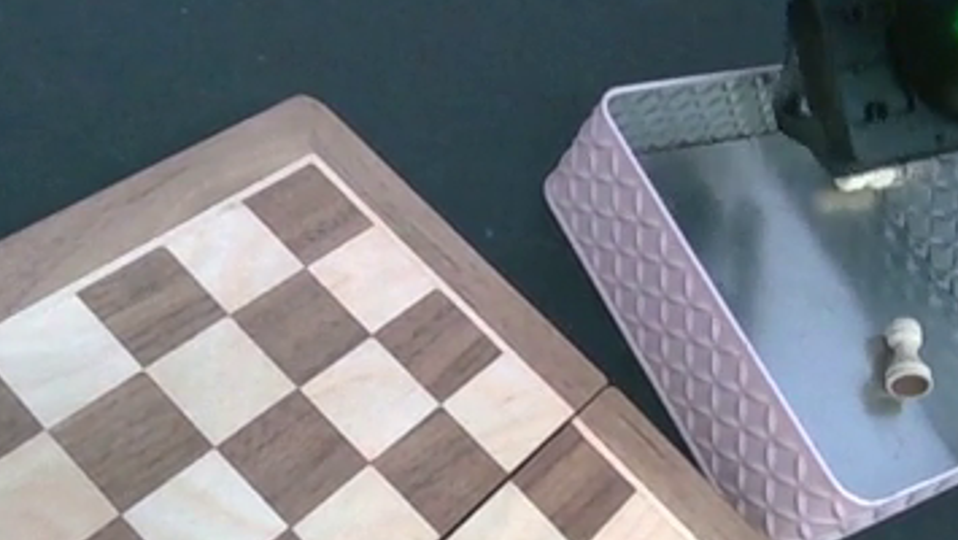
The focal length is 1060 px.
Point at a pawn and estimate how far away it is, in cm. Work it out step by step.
Location: (905, 371)
Opposite edges: (908, 319), (908, 398)
Size in pixels = 398 - 319 = 79 px
Real size ≈ 3.3 cm
Depth = focal length · real size / size in pixels = 1060 · 3.3 / 79 = 44.3 cm
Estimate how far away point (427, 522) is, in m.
0.29
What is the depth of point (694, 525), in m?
0.32
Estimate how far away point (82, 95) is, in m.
0.36
